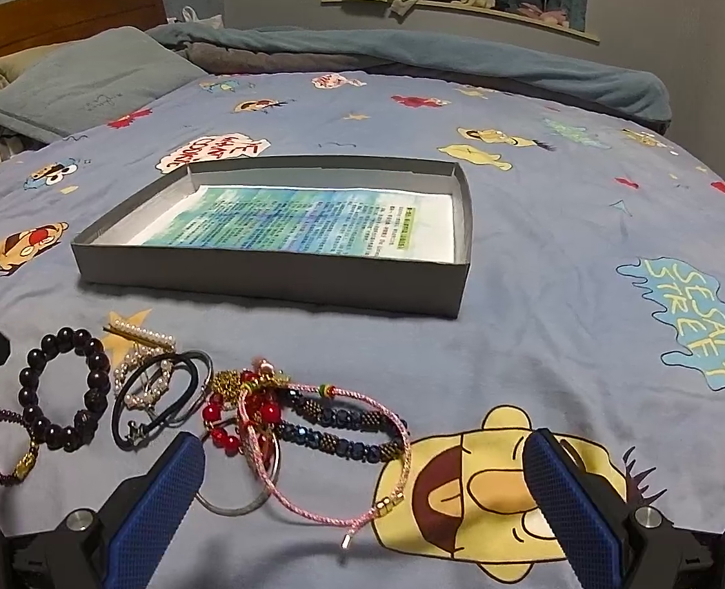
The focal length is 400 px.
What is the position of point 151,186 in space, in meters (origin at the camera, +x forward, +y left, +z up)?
(0.351, 0.212, 0.113)

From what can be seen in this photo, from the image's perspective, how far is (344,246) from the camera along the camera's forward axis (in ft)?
0.967

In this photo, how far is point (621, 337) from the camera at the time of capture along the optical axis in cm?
21.9

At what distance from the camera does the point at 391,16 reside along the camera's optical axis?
1.884 m

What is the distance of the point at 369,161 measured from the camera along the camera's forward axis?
367 mm

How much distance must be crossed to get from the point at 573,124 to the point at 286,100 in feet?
2.066

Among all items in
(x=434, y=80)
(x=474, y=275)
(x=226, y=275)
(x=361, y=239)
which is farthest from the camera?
(x=434, y=80)

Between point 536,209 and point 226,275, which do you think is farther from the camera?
point 536,209

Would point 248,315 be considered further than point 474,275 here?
No

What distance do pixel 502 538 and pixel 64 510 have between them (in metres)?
0.213

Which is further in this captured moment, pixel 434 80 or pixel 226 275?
pixel 434 80

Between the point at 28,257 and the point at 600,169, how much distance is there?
2.437ft

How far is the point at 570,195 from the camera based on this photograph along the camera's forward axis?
402mm

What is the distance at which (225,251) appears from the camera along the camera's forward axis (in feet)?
0.725

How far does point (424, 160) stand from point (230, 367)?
26.0 cm

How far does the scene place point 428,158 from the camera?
1.531 ft

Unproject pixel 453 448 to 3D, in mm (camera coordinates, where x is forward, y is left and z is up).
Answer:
(166, -42, -69)

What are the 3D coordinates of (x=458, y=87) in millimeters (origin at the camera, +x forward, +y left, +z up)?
(993, -269, 590)

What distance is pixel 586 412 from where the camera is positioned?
163mm

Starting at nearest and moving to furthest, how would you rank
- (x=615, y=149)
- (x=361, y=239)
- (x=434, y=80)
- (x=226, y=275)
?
(x=226, y=275)
(x=361, y=239)
(x=615, y=149)
(x=434, y=80)

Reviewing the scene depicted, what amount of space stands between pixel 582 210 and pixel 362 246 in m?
0.251

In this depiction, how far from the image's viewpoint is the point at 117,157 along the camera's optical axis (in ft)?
1.720

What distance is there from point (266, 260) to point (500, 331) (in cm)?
13.6
